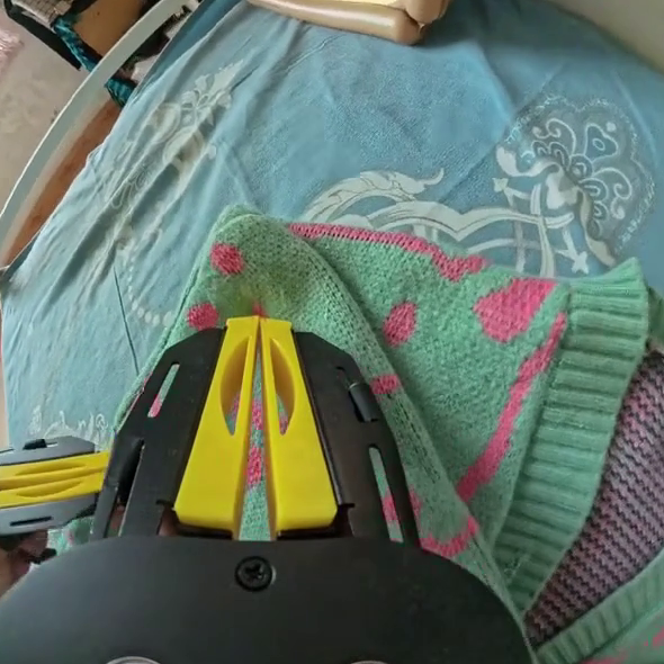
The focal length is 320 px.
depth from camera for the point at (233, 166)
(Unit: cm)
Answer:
28.7 centimetres
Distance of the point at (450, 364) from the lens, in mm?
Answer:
169 millimetres
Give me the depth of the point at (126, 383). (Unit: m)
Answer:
0.283 metres
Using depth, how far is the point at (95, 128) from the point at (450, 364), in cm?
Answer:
297.2 centimetres
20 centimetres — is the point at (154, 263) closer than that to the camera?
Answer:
No
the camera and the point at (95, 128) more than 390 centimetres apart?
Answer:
No
